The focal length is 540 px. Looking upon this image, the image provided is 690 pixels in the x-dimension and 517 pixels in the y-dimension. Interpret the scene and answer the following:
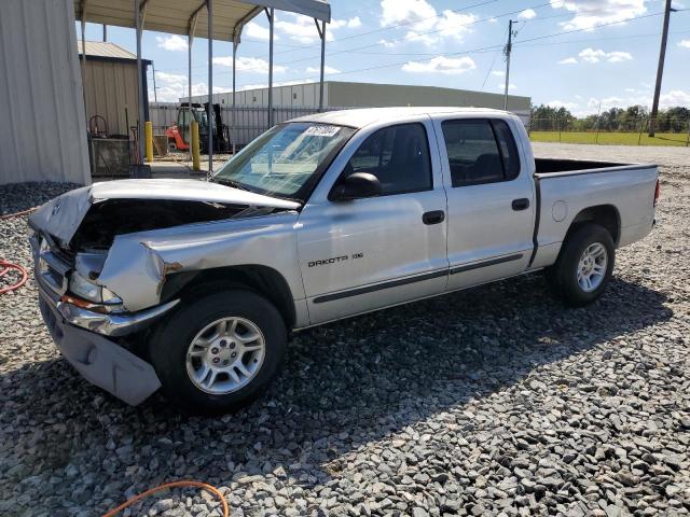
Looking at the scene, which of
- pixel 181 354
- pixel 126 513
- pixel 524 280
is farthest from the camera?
pixel 524 280

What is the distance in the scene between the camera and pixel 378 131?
400 cm

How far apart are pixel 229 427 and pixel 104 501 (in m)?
0.79

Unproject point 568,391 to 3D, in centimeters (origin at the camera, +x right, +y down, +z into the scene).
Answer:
(154, 92, 373)

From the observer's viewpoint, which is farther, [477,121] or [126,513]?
[477,121]

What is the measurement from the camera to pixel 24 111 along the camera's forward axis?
30.1 feet

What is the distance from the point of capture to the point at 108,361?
3023 millimetres

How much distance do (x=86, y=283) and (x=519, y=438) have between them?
2649mm

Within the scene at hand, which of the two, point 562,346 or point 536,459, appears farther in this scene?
point 562,346

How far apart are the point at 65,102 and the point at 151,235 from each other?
7.91m

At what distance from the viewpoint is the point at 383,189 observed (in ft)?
13.0

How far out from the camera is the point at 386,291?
13.0 ft

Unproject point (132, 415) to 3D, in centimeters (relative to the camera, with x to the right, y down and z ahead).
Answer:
(-131, 97, 333)

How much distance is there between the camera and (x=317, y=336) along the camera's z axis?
4480 millimetres

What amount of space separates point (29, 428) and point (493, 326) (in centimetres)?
357

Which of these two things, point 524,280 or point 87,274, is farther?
point 524,280

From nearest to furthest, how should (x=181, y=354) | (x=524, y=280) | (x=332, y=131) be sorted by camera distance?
(x=181, y=354), (x=332, y=131), (x=524, y=280)

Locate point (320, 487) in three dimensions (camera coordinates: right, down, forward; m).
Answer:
(-0.12, 1.17, 2.77)

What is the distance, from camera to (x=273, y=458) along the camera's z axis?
2.99 m

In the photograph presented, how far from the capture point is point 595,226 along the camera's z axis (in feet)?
17.1

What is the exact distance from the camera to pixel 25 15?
29.0 ft

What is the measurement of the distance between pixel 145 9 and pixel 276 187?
1267cm

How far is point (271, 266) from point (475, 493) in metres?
1.73
